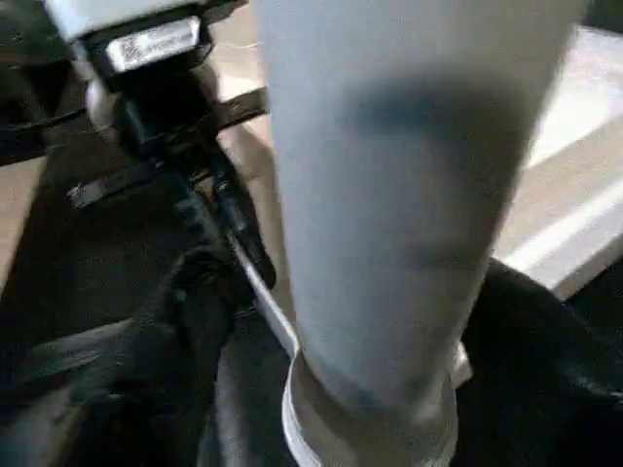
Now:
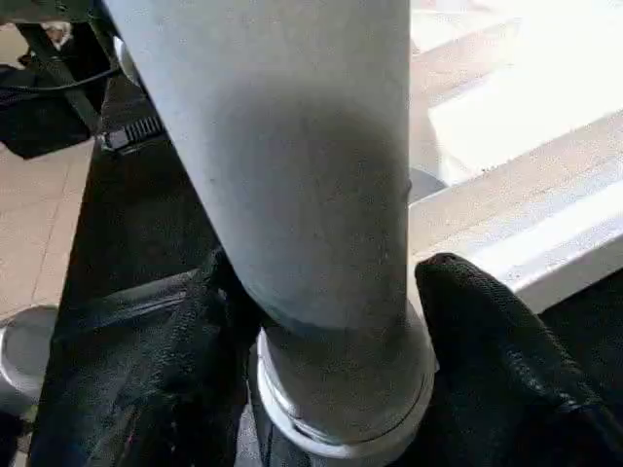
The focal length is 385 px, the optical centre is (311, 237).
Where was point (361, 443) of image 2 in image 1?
out of view
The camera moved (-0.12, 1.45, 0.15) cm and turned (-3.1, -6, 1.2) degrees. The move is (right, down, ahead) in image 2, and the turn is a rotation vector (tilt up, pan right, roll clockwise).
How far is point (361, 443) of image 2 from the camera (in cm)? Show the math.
Same point in image 1: out of view, so can't triangulate
Depth by eye ~ 10.5 cm
